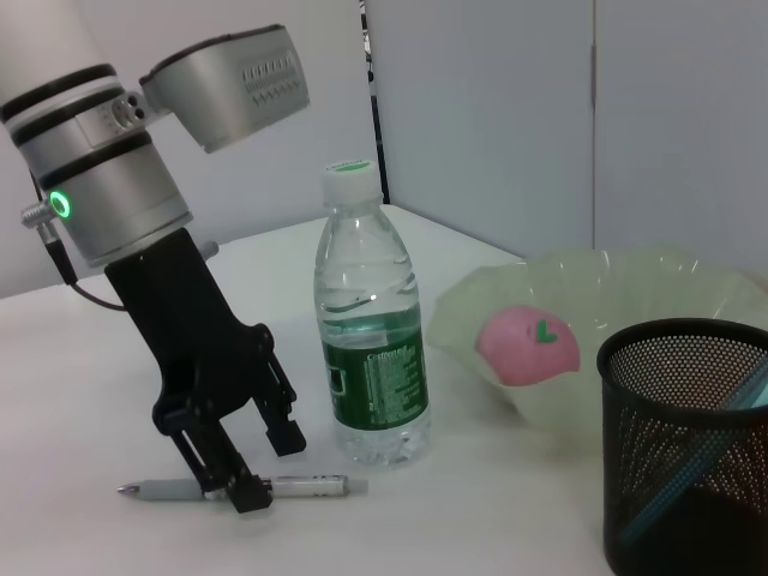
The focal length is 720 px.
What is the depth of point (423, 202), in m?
0.902
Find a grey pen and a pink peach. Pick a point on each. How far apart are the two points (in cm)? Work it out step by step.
Grey pen: at (306, 486), depth ≈ 41.8 cm
Pink peach: at (528, 340), depth ≈ 45.6 cm
Gap in the image plane ≈ 15.7 cm
Depth gap = 45.6 - 41.8 = 3.8 cm
Straight-line distance = sqrt(gap in the image plane^2 + depth gap^2) = sqrt(15.7^2 + 3.8^2) = 16.2 cm
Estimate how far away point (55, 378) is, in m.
0.598
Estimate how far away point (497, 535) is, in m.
0.376
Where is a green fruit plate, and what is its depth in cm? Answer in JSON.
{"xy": [672, 294], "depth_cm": 53.2}
